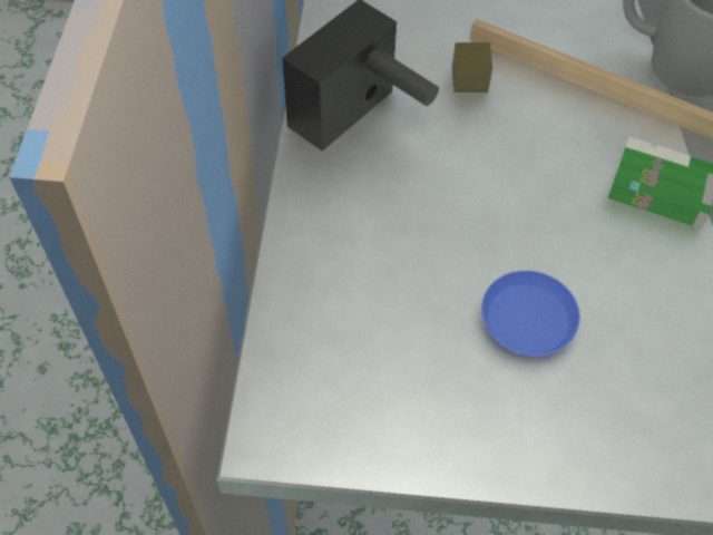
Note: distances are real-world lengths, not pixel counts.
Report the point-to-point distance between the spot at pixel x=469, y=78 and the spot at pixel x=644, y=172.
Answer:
around 16.3 cm
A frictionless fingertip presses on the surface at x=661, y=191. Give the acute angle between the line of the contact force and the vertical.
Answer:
around 15°
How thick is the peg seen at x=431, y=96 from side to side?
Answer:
around 1.8 cm
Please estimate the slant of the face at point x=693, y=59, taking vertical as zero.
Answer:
around 3°
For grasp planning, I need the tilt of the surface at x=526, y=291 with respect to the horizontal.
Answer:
around 0°
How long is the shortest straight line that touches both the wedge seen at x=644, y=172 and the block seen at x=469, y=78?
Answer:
around 12.3 cm
